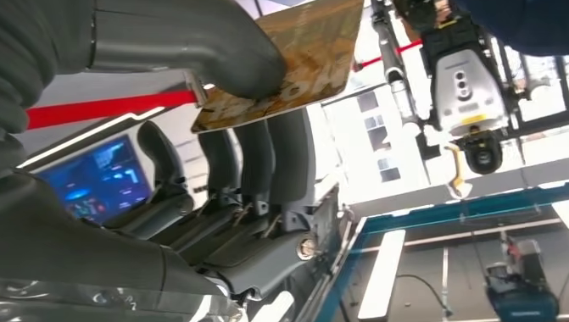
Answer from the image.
The camera is separated from the spot at pixel (540, 305) by 1.77m.
The z-distance from the camera to the spot at pixel (460, 143) is 1.89m.
From the viewpoint of this photo, the spot at pixel (505, 310) is 1.84m away.
As far as I can tell, the spot at pixel (450, 126) is 1.81m from the camera.
From the lens, the spot at pixel (448, 96) is about 1.80m away.
As far as I can tell, the spot at pixel (459, 69) is 1.76m from the camera.
